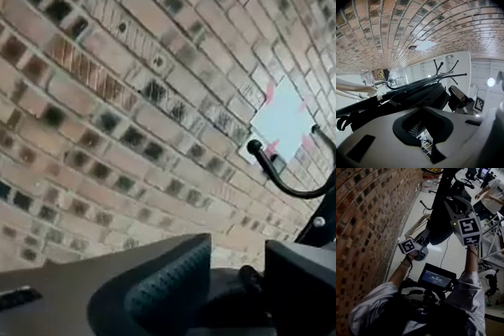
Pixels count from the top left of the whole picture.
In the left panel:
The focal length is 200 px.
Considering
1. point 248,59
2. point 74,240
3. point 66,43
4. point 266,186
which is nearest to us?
point 66,43

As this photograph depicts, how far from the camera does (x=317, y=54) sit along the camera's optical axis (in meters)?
0.53

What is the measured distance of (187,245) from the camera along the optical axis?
0.325 feet

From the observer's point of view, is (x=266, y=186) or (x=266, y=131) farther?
(x=266, y=186)

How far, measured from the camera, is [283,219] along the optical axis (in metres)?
0.88

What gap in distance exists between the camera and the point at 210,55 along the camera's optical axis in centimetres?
46.8

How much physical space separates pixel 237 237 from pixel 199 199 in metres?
0.32

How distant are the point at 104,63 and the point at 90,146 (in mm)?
194

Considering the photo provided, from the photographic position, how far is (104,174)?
54.6 cm

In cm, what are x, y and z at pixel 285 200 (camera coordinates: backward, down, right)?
(-82.0, 16.5, 52.6)

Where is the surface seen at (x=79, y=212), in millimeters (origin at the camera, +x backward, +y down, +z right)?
(-575, 121, -243)

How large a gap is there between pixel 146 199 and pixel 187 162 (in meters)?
0.16

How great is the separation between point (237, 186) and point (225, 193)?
0.165 feet

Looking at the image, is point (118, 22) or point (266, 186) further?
point (266, 186)

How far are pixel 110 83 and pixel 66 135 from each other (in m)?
0.16

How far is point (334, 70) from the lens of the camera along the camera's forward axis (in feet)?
1.89

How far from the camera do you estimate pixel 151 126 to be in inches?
20.49

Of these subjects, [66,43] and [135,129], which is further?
[135,129]

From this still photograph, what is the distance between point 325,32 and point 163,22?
62.6 cm

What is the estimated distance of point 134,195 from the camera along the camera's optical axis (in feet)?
1.96

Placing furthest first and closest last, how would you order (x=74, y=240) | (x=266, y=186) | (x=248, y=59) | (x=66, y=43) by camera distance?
(x=266, y=186) → (x=74, y=240) → (x=248, y=59) → (x=66, y=43)

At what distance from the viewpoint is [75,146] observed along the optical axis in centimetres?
49.7

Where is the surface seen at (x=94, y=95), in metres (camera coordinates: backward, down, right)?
(-0.457, -0.156, -0.172)
